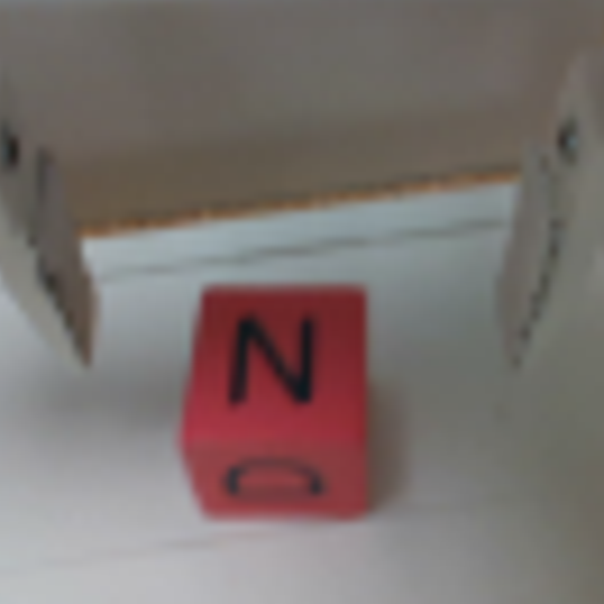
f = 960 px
Prompt: Is the spot at pixel (132, 352) nearer to the camera than the red cube at (269, 398), or the other way round?
A) the red cube at (269, 398) B) the spot at pixel (132, 352)
Response: A

Prompt: Is the spot at pixel (535, 86) nearer to the camera than the spot at pixel (388, 535), or the other way round?
A) the spot at pixel (388, 535) B) the spot at pixel (535, 86)
Response: A

Prompt: Is the spot at pixel (141, 535) nearer to the camera than the spot at pixel (123, 169), or the other way round?
A) the spot at pixel (141, 535) B) the spot at pixel (123, 169)
Response: A

Prompt: Is the spot at pixel (288, 297) nearer to the camera than the spot at pixel (379, 269), or the other way round?
A) the spot at pixel (379, 269) B) the spot at pixel (288, 297)
Response: B

Prompt: How far off is the spot at pixel (379, 269) from the red cube at (269, 398)?
A) 0.08 m B) 0.31 m C) 0.15 m D) 0.04 m
Response: A

Prompt: How far is the spot at pixel (123, 169) located from the spot at pixel (388, 535)?
A) 0.14 m B) 0.31 m C) 0.21 m
Response: C

